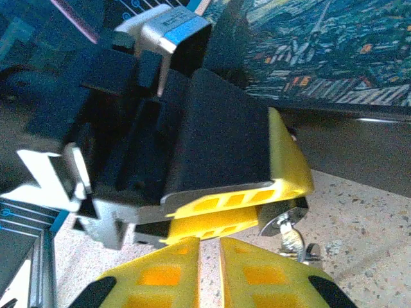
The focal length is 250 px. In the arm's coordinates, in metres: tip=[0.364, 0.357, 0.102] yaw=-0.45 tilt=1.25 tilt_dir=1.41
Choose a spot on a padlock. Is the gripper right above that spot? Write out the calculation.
Padlock: pixel (282, 215)
Where the gripper would land: (209, 249)
Error right in the picture ~ 0.018 m
Error up in the picture ~ 0.018 m
Picture right, in the arm's axes = (cos(yaw), sin(yaw)) = (cos(-0.45), sin(-0.45)) = (0.900, -0.435)
Picture up, in the arm's axes = (-sin(yaw), cos(yaw)) = (0.435, 0.900)
Move = error right * picture right + error up * picture up = 0.018 * (0.900, -0.435) + 0.018 * (0.435, 0.900) = (0.024, 0.008) m
Target = tip + move = (0.364, 0.357) + (0.024, 0.008) = (0.388, 0.365) m
Length of the move = sqrt(0.024**2 + 0.008**2) = 0.025 m
Lined up (within 0.02 m)? 0.025 >= 0.02, so no
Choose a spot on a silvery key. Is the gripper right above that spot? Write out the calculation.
Silvery key: pixel (294, 238)
Where the gripper would land: (209, 249)
Error right in the picture ~ 0.016 m
Error up in the picture ~ 0.010 m
Picture right, in the arm's axes = (cos(yaw), sin(yaw)) = (cos(-0.45), sin(-0.45)) = (0.900, -0.435)
Picture up, in the arm's axes = (-sin(yaw), cos(yaw)) = (0.435, 0.900)
Move = error right * picture right + error up * picture up = 0.016 * (0.900, -0.435) + 0.010 * (0.435, 0.900) = (0.019, 0.002) m
Target = tip + move = (0.364, 0.357) + (0.019, 0.002) = (0.383, 0.359) m
Length of the move = sqrt(0.019**2 + 0.002**2) = 0.019 m
Lined up (within 0.02 m)? 0.019 < 0.02, so yes
